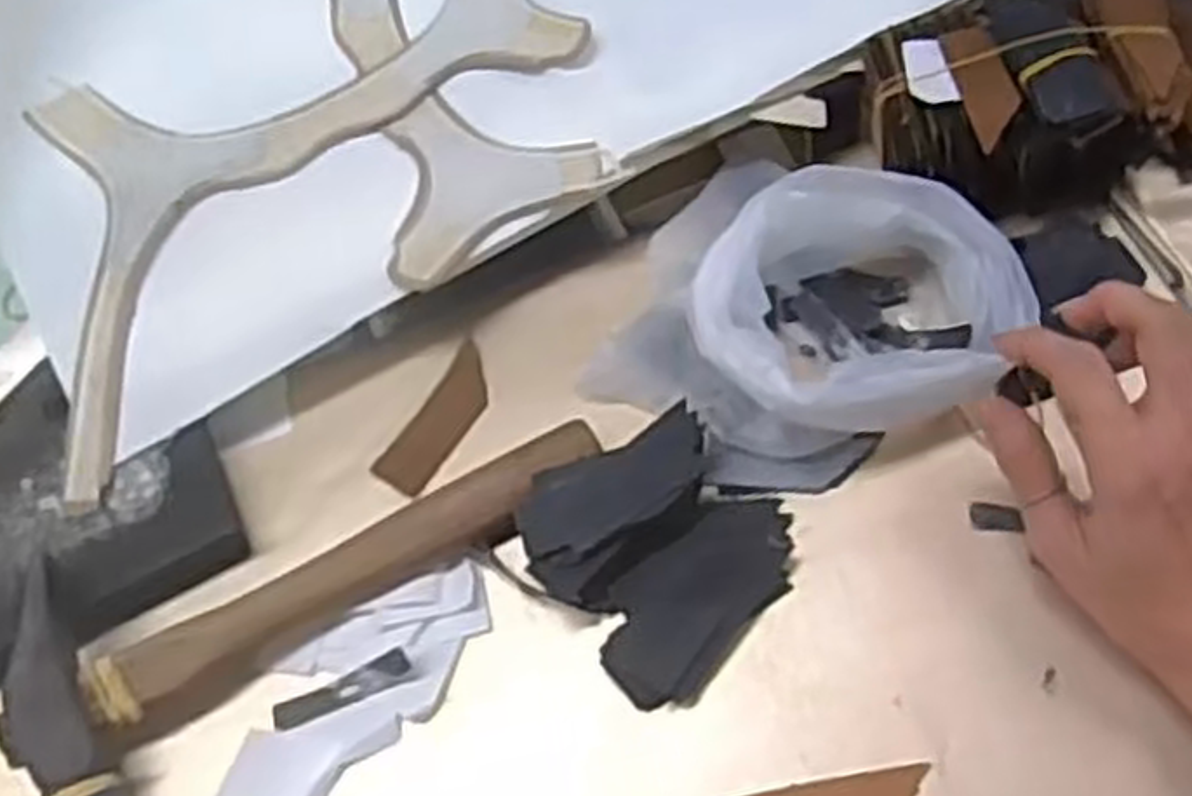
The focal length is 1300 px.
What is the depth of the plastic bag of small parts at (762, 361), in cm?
50.8
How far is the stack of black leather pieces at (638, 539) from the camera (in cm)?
47.8
